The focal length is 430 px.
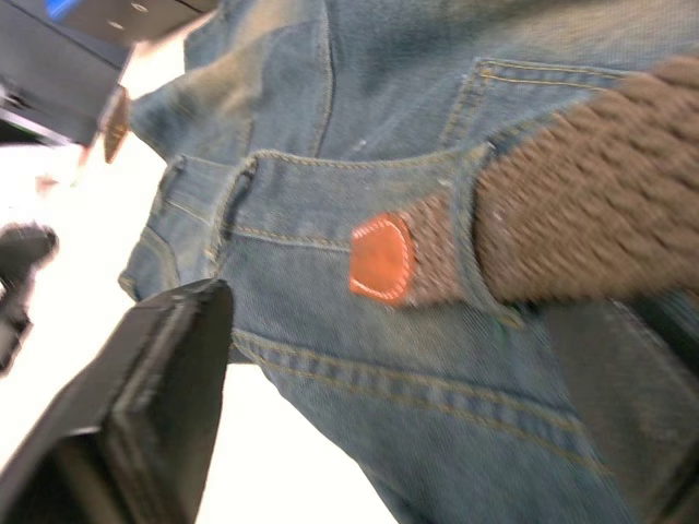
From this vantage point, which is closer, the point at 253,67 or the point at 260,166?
the point at 260,166

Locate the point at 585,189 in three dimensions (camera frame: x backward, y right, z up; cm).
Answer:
(-7.0, 3.9, 1.1)

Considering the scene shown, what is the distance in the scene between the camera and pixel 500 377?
0.12m

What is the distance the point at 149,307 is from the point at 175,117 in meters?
0.34

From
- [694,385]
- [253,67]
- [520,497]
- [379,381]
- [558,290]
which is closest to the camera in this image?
[694,385]

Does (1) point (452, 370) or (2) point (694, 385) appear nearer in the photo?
(2) point (694, 385)

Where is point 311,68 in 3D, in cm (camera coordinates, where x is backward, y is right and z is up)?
(-25.4, -2.1, 11.3)

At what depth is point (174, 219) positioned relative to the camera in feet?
1.10

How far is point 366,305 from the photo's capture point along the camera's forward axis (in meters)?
0.16

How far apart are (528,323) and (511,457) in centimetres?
3.5

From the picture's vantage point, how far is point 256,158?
23.2 centimetres

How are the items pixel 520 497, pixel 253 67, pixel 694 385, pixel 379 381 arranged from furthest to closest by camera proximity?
pixel 253 67 → pixel 379 381 → pixel 520 497 → pixel 694 385

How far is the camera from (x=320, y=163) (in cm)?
20.8

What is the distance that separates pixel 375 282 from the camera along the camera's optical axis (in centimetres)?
14.6

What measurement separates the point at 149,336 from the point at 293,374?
114 millimetres

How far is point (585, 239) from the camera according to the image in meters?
0.07

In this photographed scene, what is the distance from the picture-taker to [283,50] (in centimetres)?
28.3

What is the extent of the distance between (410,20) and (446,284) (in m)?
0.14

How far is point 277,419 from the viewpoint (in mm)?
196

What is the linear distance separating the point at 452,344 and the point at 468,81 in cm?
10.3

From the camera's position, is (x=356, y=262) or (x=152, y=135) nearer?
(x=356, y=262)

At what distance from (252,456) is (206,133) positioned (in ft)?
0.84

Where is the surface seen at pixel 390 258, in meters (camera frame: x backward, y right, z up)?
(-0.137, 0.014, 0.000)
